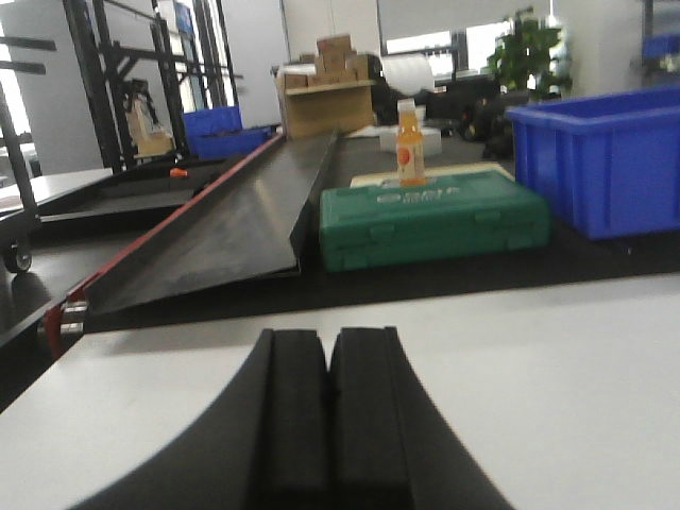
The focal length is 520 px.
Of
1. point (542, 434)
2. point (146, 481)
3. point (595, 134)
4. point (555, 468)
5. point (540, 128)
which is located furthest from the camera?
point (540, 128)

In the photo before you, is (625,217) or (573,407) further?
(625,217)

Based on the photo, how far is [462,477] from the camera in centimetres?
7.4

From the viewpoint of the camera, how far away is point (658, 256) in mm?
752

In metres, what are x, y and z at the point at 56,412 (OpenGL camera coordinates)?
(-0.307, -0.206, -0.598)

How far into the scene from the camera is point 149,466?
2.91 inches

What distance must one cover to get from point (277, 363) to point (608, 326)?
24.66 inches

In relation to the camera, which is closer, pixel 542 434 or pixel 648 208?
pixel 542 434

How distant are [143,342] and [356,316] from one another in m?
0.302

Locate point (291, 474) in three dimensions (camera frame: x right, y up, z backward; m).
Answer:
(-0.005, -0.036, -0.078)

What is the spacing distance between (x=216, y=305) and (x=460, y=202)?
1.339ft

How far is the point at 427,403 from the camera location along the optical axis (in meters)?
0.096

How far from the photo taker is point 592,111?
3.418ft

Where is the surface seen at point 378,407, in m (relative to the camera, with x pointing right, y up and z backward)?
(0.009, -0.030, -0.090)

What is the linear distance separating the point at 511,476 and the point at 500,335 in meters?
0.236

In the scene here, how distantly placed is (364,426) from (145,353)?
2.261 feet

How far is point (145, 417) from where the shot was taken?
0.567 m

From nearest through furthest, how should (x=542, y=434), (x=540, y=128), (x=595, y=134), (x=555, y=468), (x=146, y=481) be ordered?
(x=146, y=481) → (x=555, y=468) → (x=542, y=434) → (x=595, y=134) → (x=540, y=128)

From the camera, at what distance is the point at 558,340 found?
60.8cm

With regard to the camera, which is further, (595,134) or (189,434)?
(595,134)

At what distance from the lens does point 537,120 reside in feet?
2.890

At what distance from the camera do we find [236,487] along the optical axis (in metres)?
0.068

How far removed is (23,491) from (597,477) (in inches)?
19.32
